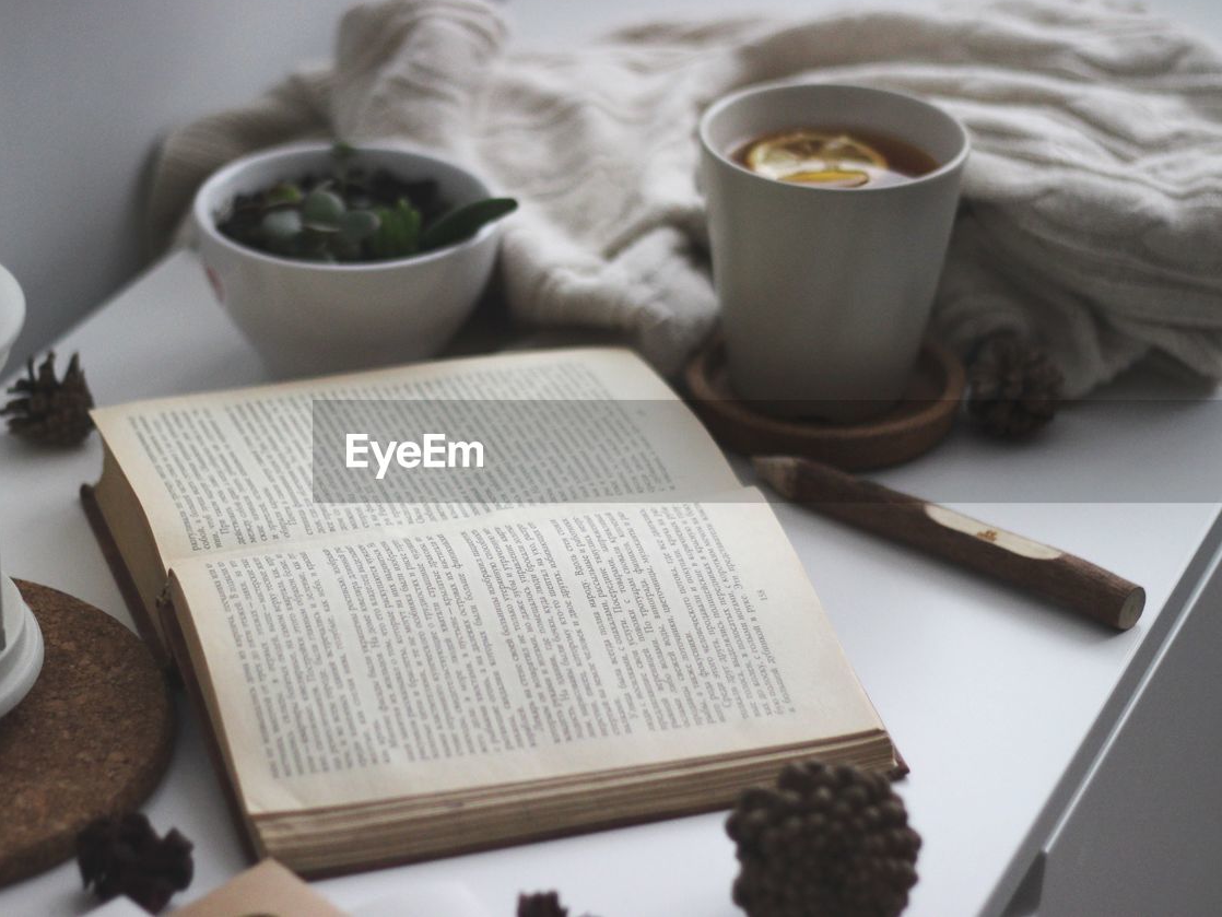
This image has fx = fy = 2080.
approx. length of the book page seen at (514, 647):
7.0 inches
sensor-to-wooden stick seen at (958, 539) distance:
25.8 inches
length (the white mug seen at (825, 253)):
4.3 inches
